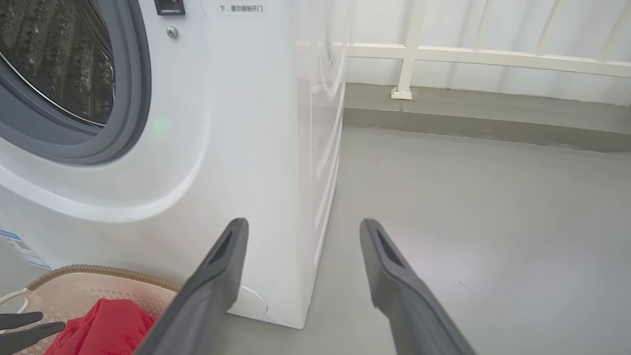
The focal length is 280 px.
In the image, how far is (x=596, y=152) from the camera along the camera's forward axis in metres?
0.962

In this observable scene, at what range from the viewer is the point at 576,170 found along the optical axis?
88.3 centimetres

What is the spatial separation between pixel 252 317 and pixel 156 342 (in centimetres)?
43.8

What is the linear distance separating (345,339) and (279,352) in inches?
4.41

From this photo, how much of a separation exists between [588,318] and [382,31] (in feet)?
3.326

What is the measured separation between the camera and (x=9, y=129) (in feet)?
1.034

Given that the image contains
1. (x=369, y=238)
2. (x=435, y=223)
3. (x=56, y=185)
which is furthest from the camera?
(x=435, y=223)

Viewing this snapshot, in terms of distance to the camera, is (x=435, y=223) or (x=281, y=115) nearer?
(x=281, y=115)

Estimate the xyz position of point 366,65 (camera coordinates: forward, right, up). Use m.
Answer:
(1.184, 0.196, 0.442)

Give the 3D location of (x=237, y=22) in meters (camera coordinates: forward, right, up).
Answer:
(0.190, -0.052, 0.102)

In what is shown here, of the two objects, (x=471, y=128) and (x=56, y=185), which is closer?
(x=56, y=185)

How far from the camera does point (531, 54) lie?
3.351 ft

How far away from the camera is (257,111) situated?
224 millimetres

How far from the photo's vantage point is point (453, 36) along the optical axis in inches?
42.34

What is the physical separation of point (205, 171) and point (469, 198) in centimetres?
72.1

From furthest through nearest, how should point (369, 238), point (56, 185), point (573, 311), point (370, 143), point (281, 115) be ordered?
point (370, 143)
point (573, 311)
point (56, 185)
point (281, 115)
point (369, 238)

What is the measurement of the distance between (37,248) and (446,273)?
2.578 feet

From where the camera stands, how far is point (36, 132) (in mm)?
328

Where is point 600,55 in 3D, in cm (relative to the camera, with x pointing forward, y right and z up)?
(103.9, 99.3, 42.6)

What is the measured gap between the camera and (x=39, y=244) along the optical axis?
0.444m

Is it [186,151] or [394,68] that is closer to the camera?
[186,151]

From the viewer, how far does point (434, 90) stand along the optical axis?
120.1 centimetres

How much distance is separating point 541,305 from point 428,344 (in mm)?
633
